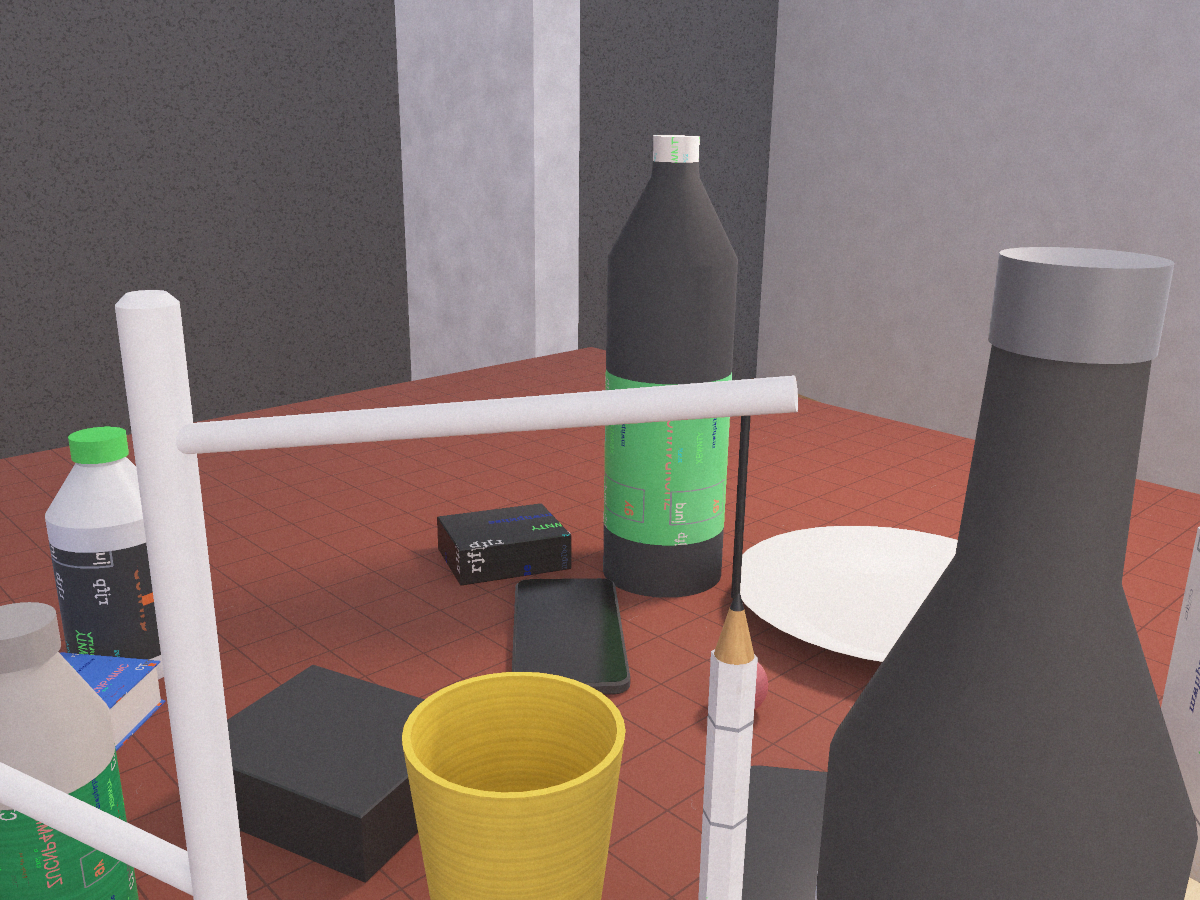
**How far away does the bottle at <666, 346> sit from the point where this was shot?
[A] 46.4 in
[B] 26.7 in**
B

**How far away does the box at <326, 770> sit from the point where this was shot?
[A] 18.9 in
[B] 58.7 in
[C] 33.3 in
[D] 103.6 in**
A

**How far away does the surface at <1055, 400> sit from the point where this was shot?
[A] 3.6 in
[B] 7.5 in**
B

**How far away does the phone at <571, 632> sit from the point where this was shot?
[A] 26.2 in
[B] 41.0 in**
A

